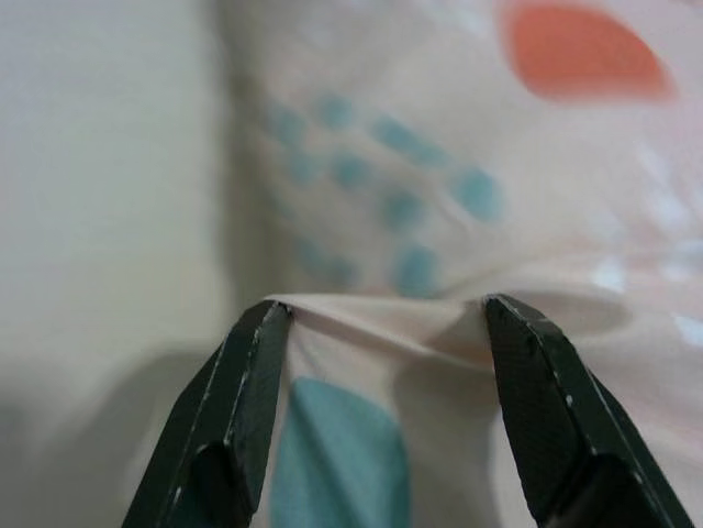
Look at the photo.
<question>what depth is the spot at [425, 485] at
Answer in centimeters. Return JSON.</question>
<answer>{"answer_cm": 10.6}</answer>
<question>Less than 4 cm from the camera: is that where the spot at [554, 425] is? Return JSON.</question>
<answer>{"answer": false}</answer>
<question>Could you check if the spot at [684, 204] is closer to the camera than 23 cm? Return JSON.</question>
<answer>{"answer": true}</answer>
<question>The spot at [576, 78] and the spot at [554, 364]: distance? Answer in centimeters. Return JSON.</question>
<answer>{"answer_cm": 9.7}</answer>
